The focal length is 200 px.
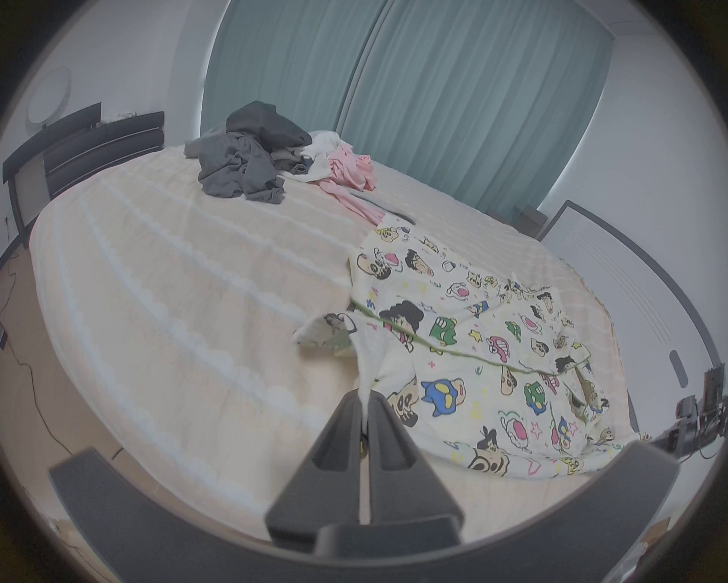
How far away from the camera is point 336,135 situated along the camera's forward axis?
0.54 metres

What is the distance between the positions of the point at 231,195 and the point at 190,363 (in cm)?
31.3

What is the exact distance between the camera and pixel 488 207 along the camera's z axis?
4.676ft

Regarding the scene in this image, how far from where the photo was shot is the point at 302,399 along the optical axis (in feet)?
0.44

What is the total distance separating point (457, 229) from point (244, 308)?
660 millimetres

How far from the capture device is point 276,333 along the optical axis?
0.17m

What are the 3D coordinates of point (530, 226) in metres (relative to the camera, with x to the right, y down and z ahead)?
(1.281, -0.498, 1.179)

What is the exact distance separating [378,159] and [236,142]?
1.31 m

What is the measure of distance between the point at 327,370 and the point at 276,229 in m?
0.22

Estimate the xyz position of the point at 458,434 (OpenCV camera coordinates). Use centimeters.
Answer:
(8.9, 13.3, 14.7)

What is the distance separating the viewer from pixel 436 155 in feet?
4.01

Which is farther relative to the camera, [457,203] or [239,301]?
[457,203]

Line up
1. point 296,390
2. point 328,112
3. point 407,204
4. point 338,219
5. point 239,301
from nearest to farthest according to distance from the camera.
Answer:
1. point 296,390
2. point 239,301
3. point 338,219
4. point 407,204
5. point 328,112

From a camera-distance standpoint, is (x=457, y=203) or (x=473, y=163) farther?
(x=473, y=163)

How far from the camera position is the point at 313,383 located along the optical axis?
14.6 cm

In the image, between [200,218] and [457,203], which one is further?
[457,203]

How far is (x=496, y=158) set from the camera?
1.11 metres

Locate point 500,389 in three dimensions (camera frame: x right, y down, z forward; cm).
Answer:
(16.4, 11.7, 19.0)

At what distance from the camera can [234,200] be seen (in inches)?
11.74

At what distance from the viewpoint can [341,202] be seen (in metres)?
0.42

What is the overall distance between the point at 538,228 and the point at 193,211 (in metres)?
1.85

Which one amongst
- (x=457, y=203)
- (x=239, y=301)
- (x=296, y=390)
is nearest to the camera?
(x=296, y=390)

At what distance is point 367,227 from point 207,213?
284 millimetres
